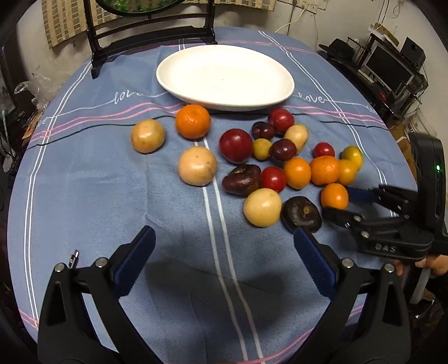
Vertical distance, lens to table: 173 mm.
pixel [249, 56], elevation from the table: 16 mm.
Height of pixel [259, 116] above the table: 0 mm.
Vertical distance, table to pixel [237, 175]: 23 mm.
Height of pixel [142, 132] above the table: 22 mm.
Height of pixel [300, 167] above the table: 26 mm.
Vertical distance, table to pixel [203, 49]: 21 mm.
